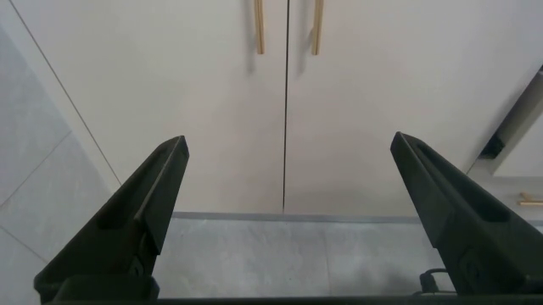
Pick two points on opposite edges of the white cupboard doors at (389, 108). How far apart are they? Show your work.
True size ≈ 37.8 cm
Endpoints: (288, 108), (510, 108)
Size in pixels = 510 - 288 = 222 px
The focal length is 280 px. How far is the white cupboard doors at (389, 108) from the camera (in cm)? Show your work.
Distance from the camera = focal length × true size / size in pixels = 280 × 37.8 / 222 = 47.7 cm
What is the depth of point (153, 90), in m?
0.455
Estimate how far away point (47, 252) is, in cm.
49.7
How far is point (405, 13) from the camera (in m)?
0.364
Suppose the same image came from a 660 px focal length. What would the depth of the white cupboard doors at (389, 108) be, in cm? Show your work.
Distance from the camera = focal length × true size / size in pixels = 660 × 37.8 / 222 = 112.4 cm
